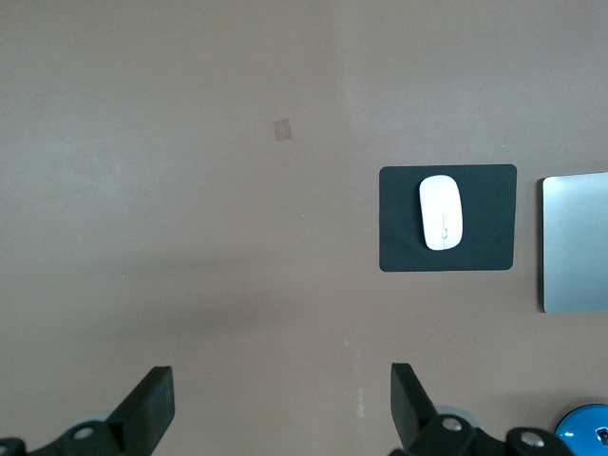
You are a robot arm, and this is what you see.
Give an estimate of the overall length of the mouse near [440, 195].
=> I make the mouse near [440, 195] about 113 millimeters.
would the mouse near [440, 195] be more than 100 millimeters across
Yes or no?
=> No.
Tell me the distance from the camera to the mouse near [440, 195].
=> Looks like 546 millimeters.
